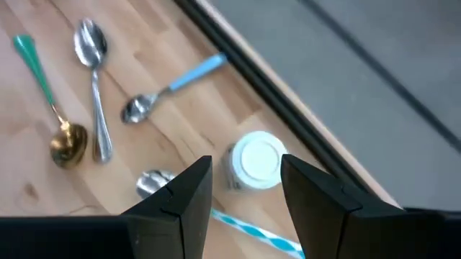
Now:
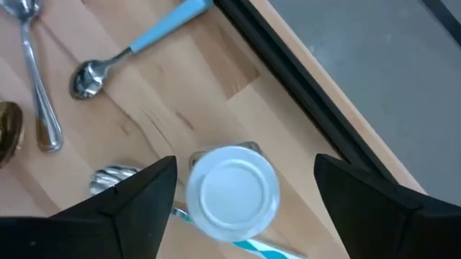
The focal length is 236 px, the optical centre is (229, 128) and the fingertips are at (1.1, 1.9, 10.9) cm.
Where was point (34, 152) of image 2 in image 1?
[88, 163]
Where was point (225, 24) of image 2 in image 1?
[236, 74]
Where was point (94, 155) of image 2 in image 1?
[137, 165]
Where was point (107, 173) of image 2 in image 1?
[150, 176]
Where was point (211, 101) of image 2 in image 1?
[226, 125]
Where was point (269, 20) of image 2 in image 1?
[265, 72]
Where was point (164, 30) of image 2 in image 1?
[193, 77]
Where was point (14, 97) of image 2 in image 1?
[79, 122]
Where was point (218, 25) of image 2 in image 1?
[231, 74]
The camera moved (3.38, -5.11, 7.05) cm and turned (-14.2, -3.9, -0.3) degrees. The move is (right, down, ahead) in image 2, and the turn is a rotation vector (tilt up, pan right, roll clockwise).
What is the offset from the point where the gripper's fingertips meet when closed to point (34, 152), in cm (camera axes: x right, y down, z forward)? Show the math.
Match in image 1: (88, 163)
Lens distortion: small
Without the rotation = (88, 163) rotated by (14.2, 3.9, 0.3) degrees = (110, 103)
Disparity in x = 110 − 34 = 76 px
Pixels from centre = 110 − 229 = -119 px
Depth = (focal length × move right − pixels from centre × move ahead) / disparity = (236 × 3.38 − (-119) × 7.05) / 76 = (797.68 − (-838.95)) / 76 = 1636.63 / 76 = 21.5 cm
Right of the camera ≈ -18.1 cm
Down from the camera ≈ 2.3 cm
From the fingertips = (right, down, depth) − fingertips = (-18.1, 2.3, 21.5) − (1.1, 1.9, 10.9) = (-19.2, 0.4, 10.6) cm
Would closing now pinch that exact spot? no
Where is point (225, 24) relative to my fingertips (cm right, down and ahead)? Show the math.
Match in image 1: (236, 74)
Lens distortion: small
Without the rotation = (236, 74) rotated by (14.2, 3.9, 0.3) degrees = (254, 7)
Disparity in x = 254 − 225 = 29 px
Pixels from centre = 254 − 229 = 25 px
Depth = (focal length × move right − pixels from centre × move ahead) / disparity = (236 × 3.38 − 25 × 7.05) / 29 = (797.68 − 176.25) / 29 = 621.43 / 29 = 21.4 cm
Right of the camera = (x − centre x) × depth / focal length = (225 − 229) × 21.4 / 236 = -0.4 cm
Down from the camera = (y − centre y) × depth / focal length = (24 − 128) × 21.4 / 236 = -9.4 cm
From the fingertips = (right, down, depth) − fingertips = (-0.4, -9.4, 21.4) − (1.1, 1.9, 10.9) = (-1.5, -11.3, 10.5) cm
Would closing now pinch that exact spot? no
